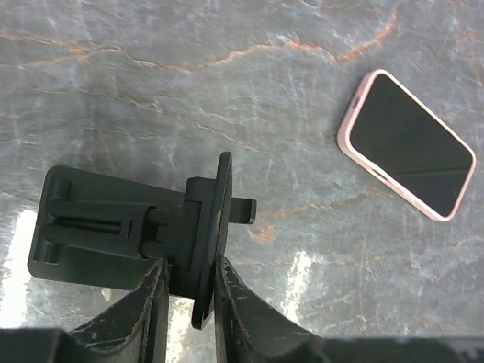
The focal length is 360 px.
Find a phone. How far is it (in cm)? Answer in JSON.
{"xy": [389, 133], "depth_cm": 30.2}
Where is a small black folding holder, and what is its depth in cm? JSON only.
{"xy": [104, 227], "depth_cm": 17.2}
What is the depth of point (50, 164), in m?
0.23
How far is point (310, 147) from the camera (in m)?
0.29
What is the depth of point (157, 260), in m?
0.14
